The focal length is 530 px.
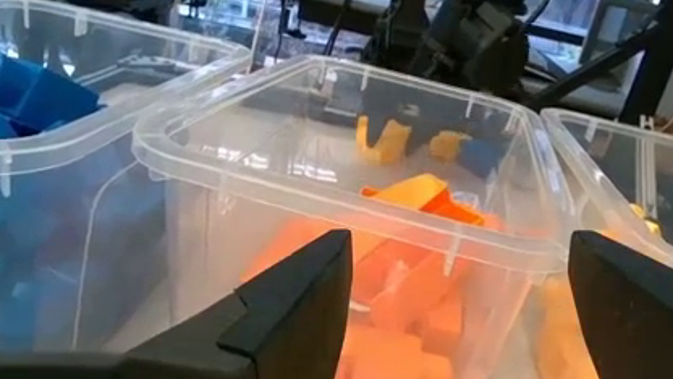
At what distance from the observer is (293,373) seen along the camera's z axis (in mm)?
74

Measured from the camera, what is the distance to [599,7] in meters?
1.508

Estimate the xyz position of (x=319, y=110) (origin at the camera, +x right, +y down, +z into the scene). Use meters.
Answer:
(-0.013, -0.064, 0.428)

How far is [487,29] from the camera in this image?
487 mm

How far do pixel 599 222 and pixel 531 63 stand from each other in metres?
0.963

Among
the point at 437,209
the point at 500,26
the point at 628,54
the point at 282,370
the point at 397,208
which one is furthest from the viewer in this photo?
the point at 628,54

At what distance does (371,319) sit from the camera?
0.227 m

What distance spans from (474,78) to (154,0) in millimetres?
1889

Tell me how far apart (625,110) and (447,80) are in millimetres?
348

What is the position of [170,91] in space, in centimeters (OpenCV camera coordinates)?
(-8.1, -4.9, 26.9)

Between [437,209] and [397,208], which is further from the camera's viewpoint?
[437,209]

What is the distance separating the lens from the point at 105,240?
0.275 meters

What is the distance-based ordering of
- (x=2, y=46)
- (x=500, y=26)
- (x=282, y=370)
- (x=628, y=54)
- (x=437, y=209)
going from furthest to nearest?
(x=628, y=54) > (x=500, y=26) > (x=2, y=46) > (x=437, y=209) > (x=282, y=370)

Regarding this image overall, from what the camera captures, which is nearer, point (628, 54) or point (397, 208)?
point (397, 208)

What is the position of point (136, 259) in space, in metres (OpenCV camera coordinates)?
(-0.111, 0.039, 0.312)

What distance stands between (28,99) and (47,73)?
0.018m

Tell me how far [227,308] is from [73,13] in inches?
15.97

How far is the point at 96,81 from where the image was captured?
420mm

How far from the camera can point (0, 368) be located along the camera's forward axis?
3.9cm

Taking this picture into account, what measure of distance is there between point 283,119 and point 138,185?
124 millimetres

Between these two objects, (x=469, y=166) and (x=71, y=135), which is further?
(x=469, y=166)

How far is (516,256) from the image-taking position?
0.184 metres

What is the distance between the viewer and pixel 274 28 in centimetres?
122.2
